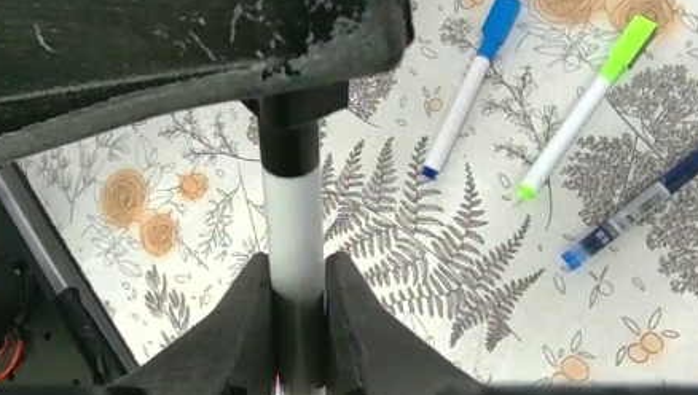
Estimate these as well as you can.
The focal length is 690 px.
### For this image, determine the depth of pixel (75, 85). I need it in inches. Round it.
About 3 in

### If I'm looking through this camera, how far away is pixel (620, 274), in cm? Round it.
About 34 cm

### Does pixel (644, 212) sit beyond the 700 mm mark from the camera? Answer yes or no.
No

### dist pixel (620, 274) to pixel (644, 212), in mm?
About 32 mm

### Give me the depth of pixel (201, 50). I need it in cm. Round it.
About 8 cm

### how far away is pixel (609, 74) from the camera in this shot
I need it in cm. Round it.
About 35 cm

